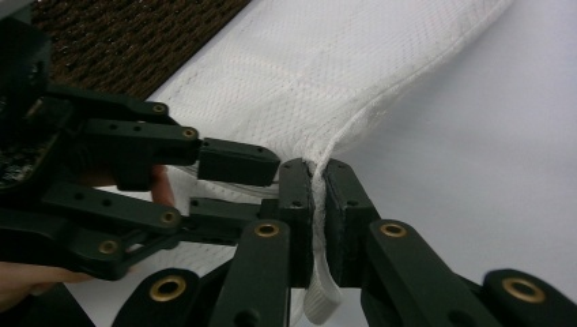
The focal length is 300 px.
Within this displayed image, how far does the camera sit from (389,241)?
0.064 m

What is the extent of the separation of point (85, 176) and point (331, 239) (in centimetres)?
13.8

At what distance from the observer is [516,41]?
0.206m

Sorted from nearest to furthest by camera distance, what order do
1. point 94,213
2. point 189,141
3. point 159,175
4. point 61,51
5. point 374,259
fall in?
point 374,259 < point 94,213 < point 189,141 < point 159,175 < point 61,51

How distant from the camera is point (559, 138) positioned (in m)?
0.158

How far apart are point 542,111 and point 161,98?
31.9 cm

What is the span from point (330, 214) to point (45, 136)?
125 mm

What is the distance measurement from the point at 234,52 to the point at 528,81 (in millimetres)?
260

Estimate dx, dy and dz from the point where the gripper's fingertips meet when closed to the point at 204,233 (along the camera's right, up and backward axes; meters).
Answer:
(-0.047, -0.026, -0.023)

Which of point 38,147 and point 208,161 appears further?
point 208,161

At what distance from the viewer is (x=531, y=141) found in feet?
0.529

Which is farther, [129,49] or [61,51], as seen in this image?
[129,49]

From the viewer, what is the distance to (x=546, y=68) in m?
0.185

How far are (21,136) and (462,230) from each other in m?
0.204

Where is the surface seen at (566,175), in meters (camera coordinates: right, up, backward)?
(0.138, -0.006, -0.146)

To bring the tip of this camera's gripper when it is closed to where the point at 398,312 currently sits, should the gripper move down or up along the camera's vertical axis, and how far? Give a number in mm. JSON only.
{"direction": "down", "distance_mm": 20}

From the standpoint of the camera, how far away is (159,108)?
0.165m

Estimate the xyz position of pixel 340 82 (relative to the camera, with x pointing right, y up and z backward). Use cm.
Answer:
(4.3, 6.5, -23.9)

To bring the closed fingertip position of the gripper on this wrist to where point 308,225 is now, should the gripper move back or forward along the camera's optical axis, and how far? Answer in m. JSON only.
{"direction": "back", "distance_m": 0.036}

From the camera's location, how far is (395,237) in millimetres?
66

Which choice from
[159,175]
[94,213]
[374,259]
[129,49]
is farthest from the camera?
[129,49]

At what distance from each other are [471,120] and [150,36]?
30.3 cm

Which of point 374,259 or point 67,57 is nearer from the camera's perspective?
point 374,259

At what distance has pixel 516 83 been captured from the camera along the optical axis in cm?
18.6

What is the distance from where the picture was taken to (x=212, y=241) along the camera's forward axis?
138 millimetres

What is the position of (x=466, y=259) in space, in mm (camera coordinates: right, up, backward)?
(83, -45, -137)

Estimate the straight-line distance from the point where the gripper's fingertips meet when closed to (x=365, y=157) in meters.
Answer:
0.087
